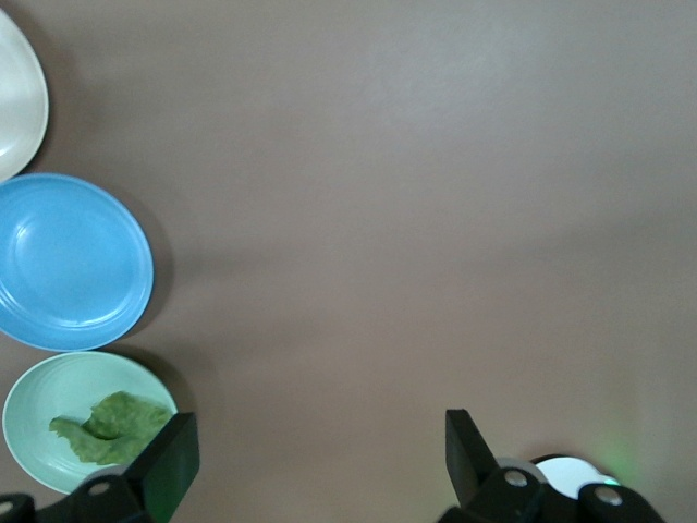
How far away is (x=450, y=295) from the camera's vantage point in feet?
1.73

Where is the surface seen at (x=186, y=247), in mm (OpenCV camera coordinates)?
(-189, -18, 485)

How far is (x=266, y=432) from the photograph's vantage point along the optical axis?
21.56 inches

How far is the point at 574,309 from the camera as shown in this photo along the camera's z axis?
0.55m

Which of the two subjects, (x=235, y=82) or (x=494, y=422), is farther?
(x=494, y=422)

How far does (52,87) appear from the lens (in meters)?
0.43

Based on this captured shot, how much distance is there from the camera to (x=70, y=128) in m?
0.45

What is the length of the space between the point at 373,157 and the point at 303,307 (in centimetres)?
19.6

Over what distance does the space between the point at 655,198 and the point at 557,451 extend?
0.37 m

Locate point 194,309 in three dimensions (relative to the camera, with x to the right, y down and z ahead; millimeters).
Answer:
(-187, 56, 503)

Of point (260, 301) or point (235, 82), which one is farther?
point (260, 301)

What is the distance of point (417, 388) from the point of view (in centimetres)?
55.2

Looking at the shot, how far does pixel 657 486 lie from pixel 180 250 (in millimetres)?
752

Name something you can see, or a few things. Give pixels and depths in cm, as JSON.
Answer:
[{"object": "lettuce", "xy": [114, 428], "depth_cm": 51.6}]

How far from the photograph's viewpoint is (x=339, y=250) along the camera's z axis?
50.1 cm

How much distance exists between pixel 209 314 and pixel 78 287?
148 mm

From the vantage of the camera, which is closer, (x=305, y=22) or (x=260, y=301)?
(x=305, y=22)

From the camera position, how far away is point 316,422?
0.55m
